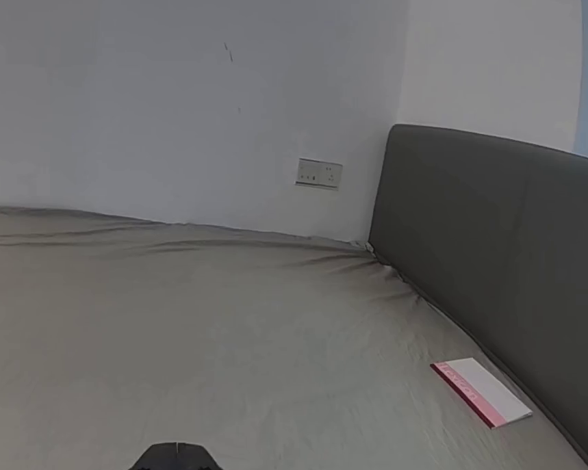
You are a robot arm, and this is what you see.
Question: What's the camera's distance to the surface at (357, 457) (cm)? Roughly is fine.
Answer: I'd estimate 50 centimeters.

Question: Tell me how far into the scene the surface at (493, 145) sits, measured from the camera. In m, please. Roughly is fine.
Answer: Around 0.96 meters.

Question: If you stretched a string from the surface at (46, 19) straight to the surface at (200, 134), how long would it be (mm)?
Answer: Straight line: 717 millimeters.

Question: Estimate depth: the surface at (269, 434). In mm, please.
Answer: I'd estimate 509 millimeters.

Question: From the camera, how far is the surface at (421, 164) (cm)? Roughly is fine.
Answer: Roughly 128 centimeters from the viewpoint.

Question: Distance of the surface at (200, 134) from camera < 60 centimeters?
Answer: Nope

